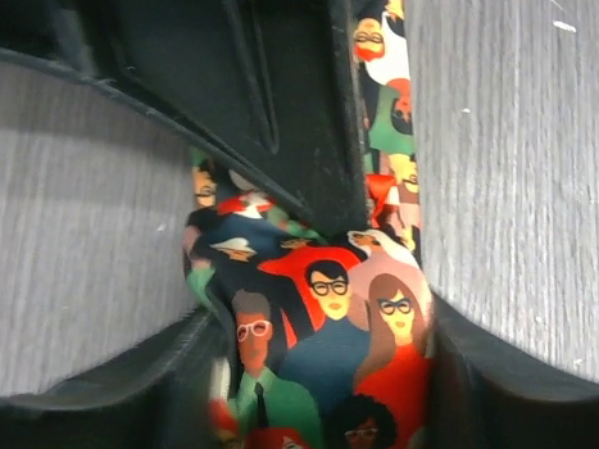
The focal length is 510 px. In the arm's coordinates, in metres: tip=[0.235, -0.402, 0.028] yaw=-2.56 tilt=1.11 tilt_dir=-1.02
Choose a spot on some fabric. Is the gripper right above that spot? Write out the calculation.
Fabric: pixel (329, 313)
Going straight down, the gripper lands at: (328, 294)
Error right in the picture ~ -0.001 m
Error up in the picture ~ -0.009 m
Picture right, in the arm's axes = (cos(yaw), sin(yaw)) = (cos(-2.56), sin(-2.56)) = (-0.836, -0.549)
Picture up, in the arm's axes = (-sin(yaw), cos(yaw)) = (0.549, -0.836)
Move = error right * picture right + error up * picture up = -0.001 * (-0.836, -0.549) + (-0.009) * (0.549, -0.836) = (-0.004, 0.008) m
Target = tip + move = (0.235, -0.402) + (-0.004, 0.008) = (0.231, -0.394) m
Distance to move = sqrt((-0.004)**2 + 0.008**2) = 0.009 m
Lined up (within 0.02 m)? 0.009 < 0.02, so yes
